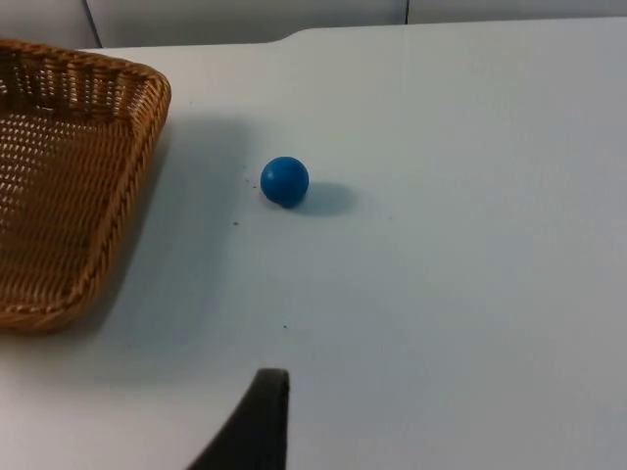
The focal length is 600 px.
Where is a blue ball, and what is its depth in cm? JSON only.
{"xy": [284, 175], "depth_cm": 49.8}
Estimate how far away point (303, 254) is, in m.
0.488
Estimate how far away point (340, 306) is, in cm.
45.1
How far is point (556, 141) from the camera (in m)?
0.559
